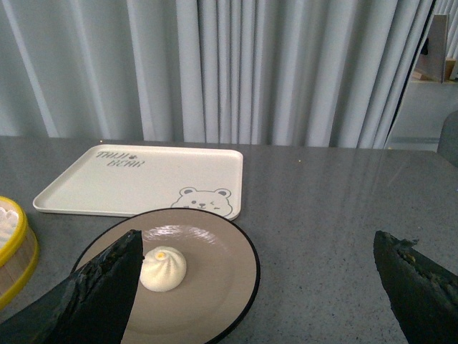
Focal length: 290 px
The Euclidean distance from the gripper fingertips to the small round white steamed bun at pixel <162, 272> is twenty-six centimetres.
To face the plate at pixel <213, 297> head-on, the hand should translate three centimetres left and twenty-two centimetres down.
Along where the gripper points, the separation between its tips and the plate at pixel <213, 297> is fourteen centimetres.
